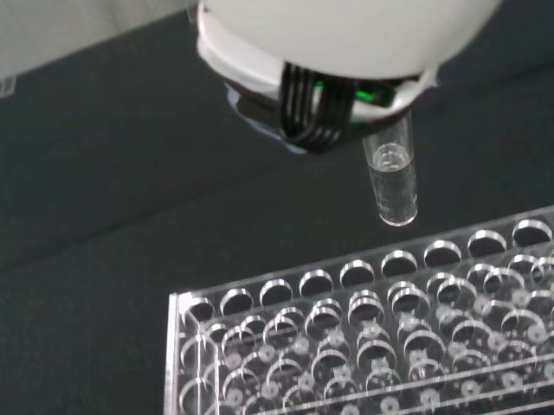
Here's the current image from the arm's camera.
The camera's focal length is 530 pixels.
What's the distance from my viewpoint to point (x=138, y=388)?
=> 372 mm, roughly.
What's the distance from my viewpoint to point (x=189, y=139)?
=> 527 mm, roughly.
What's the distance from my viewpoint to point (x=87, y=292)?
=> 436 mm, roughly.
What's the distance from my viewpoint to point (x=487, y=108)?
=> 453 mm, roughly.
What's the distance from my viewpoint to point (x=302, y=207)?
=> 437 mm, roughly.
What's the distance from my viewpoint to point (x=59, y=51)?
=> 709 mm, roughly.
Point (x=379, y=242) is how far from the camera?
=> Somewhere near 397 mm.
